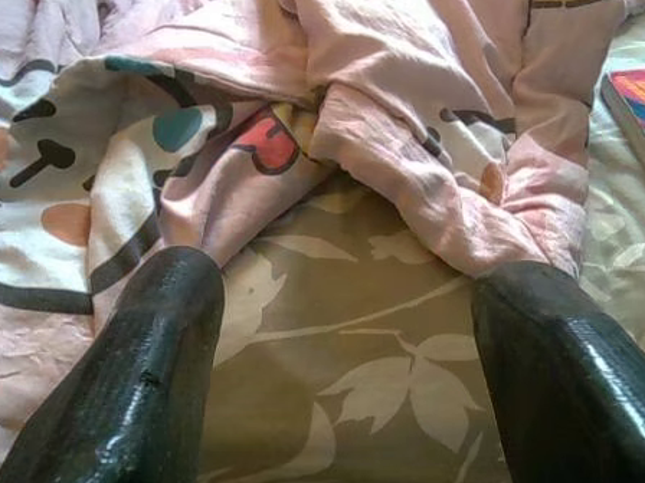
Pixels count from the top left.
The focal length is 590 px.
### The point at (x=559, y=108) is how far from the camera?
13.3 in

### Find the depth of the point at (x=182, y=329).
2.9 in

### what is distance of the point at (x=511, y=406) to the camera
3.4 in

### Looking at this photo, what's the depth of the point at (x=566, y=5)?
12.9 in

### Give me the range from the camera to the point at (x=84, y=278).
10.1 in

